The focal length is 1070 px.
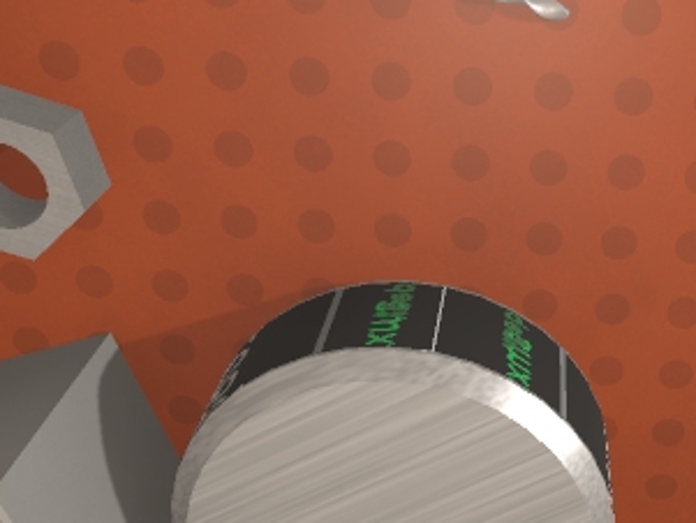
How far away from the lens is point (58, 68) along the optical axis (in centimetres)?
21.1

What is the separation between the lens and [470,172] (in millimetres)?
206

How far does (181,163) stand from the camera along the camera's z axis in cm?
21.5

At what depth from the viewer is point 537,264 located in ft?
0.695

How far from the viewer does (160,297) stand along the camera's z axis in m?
0.229

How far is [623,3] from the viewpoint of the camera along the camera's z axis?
0.614ft

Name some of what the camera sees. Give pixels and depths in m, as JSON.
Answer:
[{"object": "can", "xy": [398, 491], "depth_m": 0.198}]
